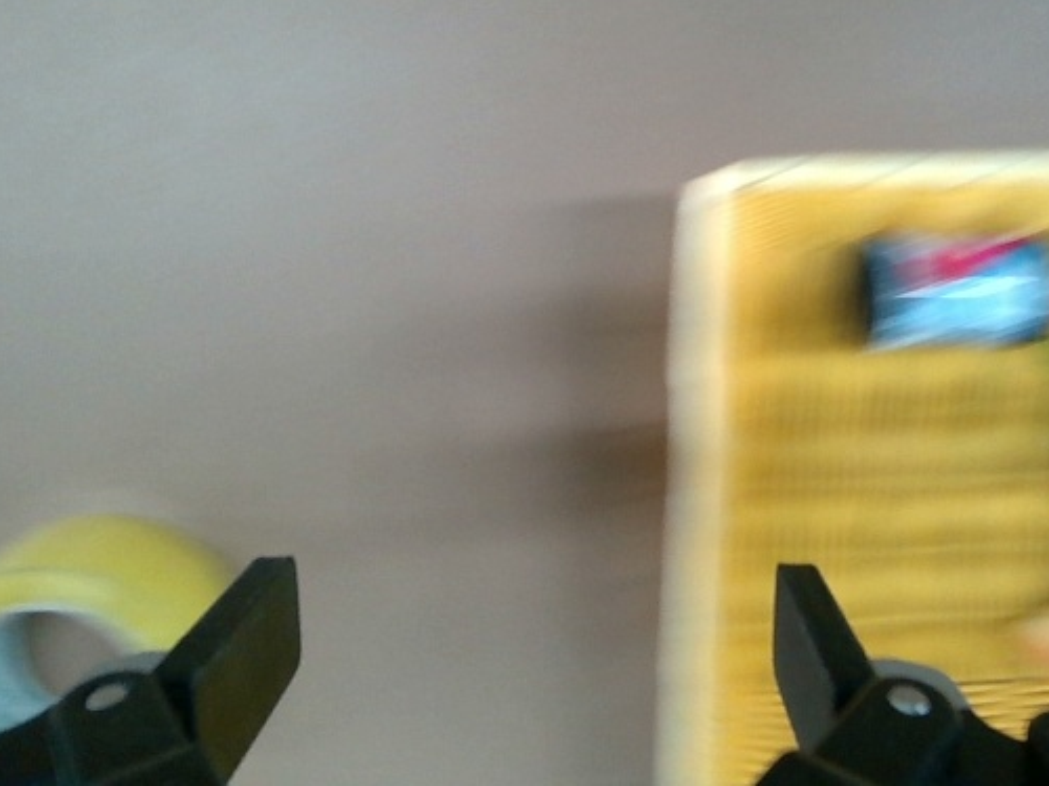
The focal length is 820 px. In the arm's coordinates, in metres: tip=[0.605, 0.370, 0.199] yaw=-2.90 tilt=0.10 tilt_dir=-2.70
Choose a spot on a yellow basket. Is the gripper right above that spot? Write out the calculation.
Yellow basket: at (909, 470)
Spot straight below the gripper: (527, 379)
Gap right in the picture ~ 0.177 m
Gap up in the picture ~ -0.050 m
Picture right, in the arm's axes = (cos(yaw), sin(yaw)) = (cos(-2.90), sin(-2.90)) = (-0.971, -0.239)
Picture up, in the arm's axes = (-sin(yaw), cos(yaw)) = (0.239, -0.971)
Move = gap right * picture right + gap up * picture up = 0.177 * (-0.971, -0.239) + (-0.050) * (0.239, -0.971) = (-0.184, 0.006) m
New position = tip + move = (0.605, 0.370) + (-0.184, 0.006) = (0.421, 0.376) m
Distance to move = sqrt((-0.184)**2 + 0.006**2) = 0.184 m
Lined up (within 0.02 m)? 0.184 >= 0.02, so no
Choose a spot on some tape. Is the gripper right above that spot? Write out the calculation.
Tape: at (135, 577)
Spot straight below the gripper: (527, 379)
Gap right in the picture ~ -0.162 m
Gap up in the picture ~ -0.072 m
Picture right, in the arm's axes = (cos(yaw), sin(yaw)) = (cos(-2.90), sin(-2.90)) = (-0.971, -0.239)
Picture up, in the arm's axes = (-sin(yaw), cos(yaw)) = (0.239, -0.971)
Move = gap right * picture right + gap up * picture up = -0.162 * (-0.971, -0.239) + (-0.072) * (0.239, -0.971) = (0.140, 0.109) m
New position = tip + move = (0.605, 0.370) + (0.140, 0.109) = (0.745, 0.479) m
Distance to move = sqrt(0.140**2 + 0.109**2) = 0.177 m
Lined up (within 0.02 m)? 0.177 >= 0.02, so no
